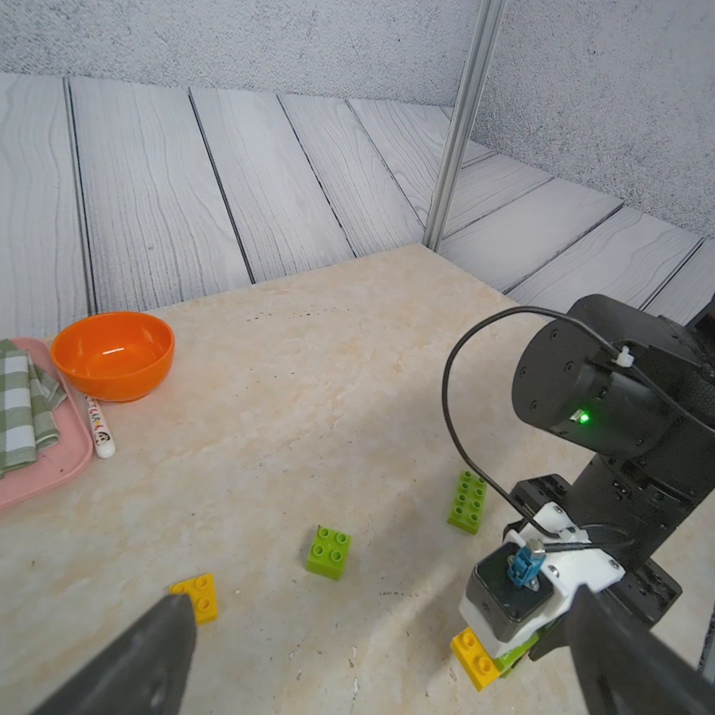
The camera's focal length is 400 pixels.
[INFO] TCP approach offset of the long lime green brick at (472, 497): 25.8 centimetres
[INFO] fingertip distance (the yellow brick at (201, 589)): 26.8 centimetres
[INFO] the long lime green brick at (472, 497) horizontal side vs hand: right
